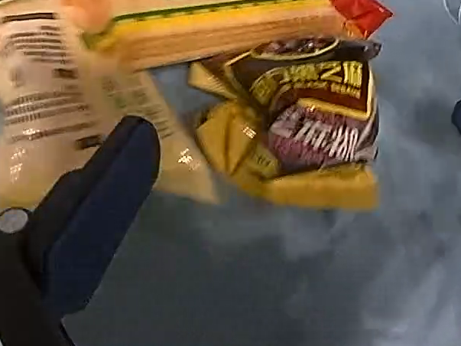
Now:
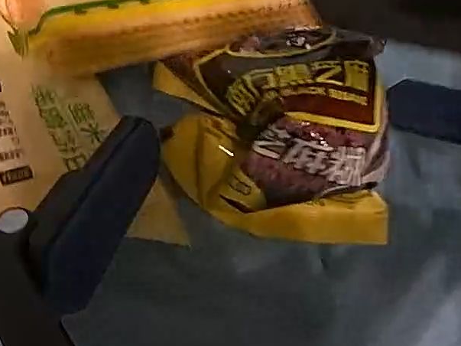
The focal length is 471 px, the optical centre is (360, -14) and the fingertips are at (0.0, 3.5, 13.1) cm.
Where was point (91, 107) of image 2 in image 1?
[147, 94]
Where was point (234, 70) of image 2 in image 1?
[257, 68]
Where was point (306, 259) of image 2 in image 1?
[312, 230]
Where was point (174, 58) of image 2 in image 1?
[210, 58]
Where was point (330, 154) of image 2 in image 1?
[330, 134]
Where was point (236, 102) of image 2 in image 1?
[258, 94]
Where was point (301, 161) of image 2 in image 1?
[308, 139]
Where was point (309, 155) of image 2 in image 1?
[314, 134]
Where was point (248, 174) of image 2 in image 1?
[267, 149]
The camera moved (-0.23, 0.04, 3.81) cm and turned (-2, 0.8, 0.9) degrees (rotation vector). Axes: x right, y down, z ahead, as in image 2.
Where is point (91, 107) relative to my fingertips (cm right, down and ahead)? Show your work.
Match in image 1: (147, 94)
Lens distortion: too large to triangulate
Depth by eye ~ 11.1 cm
Right of the camera ~ -7.4 cm
Down from the camera ~ 3.3 cm
From the fingertips = (right, down, depth) - fingertips = (-7.4, 3.3, 11.1) - (0.0, 3.5, 13.1) = (-7.4, -0.2, -2.0) cm
Between the fingers? no
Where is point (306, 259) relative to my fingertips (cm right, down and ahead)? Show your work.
Match in image 1: (312, 230)
Lens distortion: too large to triangulate
Depth by eye ~ 12.2 cm
Right of the camera ~ -1.6 cm
Down from the camera ~ 8.1 cm
From the fingertips = (right, down, depth) - fingertips = (-1.6, 8.1, 12.2) - (0.0, 3.5, 13.1) = (-1.6, 4.6, -0.9) cm
Between the fingers? no
